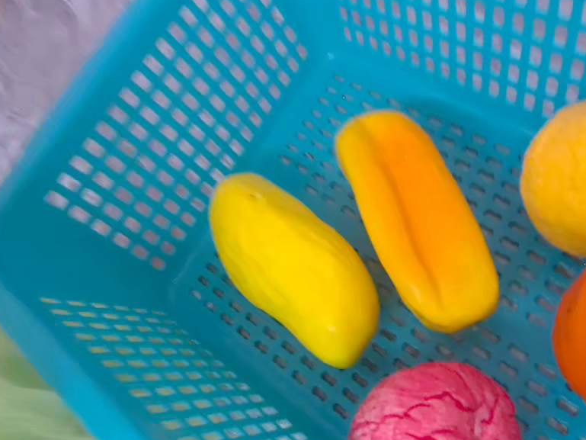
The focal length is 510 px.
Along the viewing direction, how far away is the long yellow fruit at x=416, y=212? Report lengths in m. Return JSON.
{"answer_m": 0.244}
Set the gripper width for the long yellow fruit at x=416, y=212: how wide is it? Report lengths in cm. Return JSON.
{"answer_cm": 4.8}
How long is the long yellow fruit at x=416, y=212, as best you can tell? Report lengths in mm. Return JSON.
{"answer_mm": 120}
